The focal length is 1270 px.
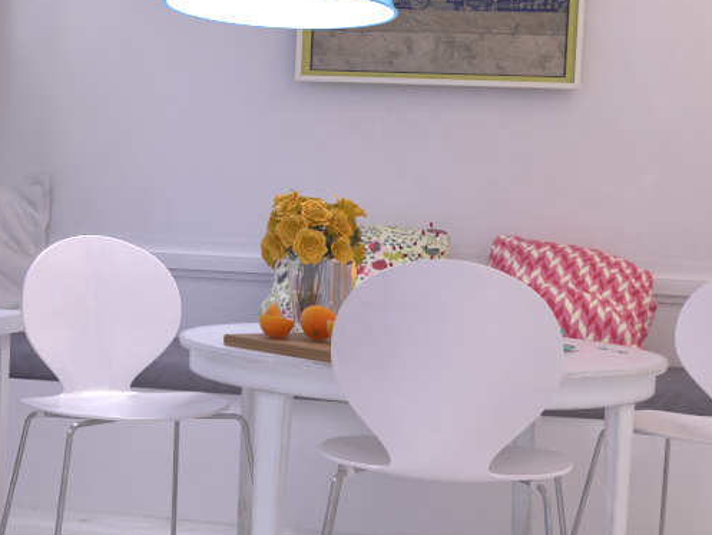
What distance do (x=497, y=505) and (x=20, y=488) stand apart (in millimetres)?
1448

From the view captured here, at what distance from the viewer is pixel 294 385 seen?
255 centimetres

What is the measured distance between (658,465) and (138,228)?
79.6 inches

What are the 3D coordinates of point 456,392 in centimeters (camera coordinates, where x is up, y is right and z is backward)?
(-23, 18, -234)

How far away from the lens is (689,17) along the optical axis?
14.1ft

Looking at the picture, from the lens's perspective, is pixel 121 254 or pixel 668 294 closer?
pixel 121 254

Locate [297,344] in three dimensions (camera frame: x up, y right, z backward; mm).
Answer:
(-155, -118, -2546)

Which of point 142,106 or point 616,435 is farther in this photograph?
point 142,106

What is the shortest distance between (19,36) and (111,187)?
2.12 ft

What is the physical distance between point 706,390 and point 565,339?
1.31 feet

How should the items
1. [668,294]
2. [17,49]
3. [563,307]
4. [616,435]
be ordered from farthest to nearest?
[17,49], [668,294], [563,307], [616,435]

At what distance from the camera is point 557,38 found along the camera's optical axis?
4.29 m

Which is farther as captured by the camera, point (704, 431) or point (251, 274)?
point (251, 274)

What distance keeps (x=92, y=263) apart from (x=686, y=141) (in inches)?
83.4

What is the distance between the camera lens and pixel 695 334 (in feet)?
11.1

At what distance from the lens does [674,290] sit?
429 centimetres

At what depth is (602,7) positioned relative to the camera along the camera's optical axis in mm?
4326

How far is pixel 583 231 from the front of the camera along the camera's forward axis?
435cm

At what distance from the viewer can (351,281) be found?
10.1 feet

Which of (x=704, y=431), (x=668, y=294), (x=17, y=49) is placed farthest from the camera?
(x=17, y=49)

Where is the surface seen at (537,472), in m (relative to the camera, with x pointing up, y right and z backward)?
(-0.39, 0.35, -2.44)

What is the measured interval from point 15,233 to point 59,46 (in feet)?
2.28

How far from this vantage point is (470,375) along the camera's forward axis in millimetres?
2336
